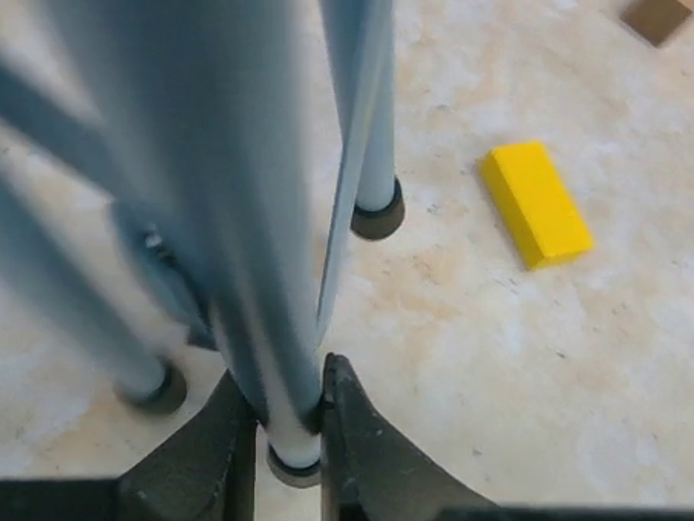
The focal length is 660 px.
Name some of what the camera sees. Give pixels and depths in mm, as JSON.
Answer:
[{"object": "yellow block", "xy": [536, 203], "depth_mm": 264}]

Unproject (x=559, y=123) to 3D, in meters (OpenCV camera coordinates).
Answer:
(0.093, -0.060, 0.300)

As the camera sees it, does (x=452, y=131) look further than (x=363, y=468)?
Yes

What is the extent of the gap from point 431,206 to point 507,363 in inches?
2.60

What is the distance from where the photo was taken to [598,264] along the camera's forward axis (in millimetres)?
276

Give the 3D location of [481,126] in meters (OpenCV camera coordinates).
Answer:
(0.056, -0.057, 0.287)

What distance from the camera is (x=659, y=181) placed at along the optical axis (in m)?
0.304

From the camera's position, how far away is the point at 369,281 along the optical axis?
0.242 m

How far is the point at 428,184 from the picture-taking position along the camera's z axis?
26.6cm

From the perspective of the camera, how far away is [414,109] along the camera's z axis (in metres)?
0.279

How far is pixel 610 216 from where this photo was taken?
0.943ft

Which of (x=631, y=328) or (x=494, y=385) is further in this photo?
(x=631, y=328)

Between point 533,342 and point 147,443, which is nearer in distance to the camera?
point 147,443

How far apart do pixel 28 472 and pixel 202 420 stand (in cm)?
12.0

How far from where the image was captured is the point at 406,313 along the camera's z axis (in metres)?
0.241

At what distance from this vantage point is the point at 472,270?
0.257 m

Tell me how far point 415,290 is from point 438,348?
23mm

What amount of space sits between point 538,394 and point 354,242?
86 millimetres
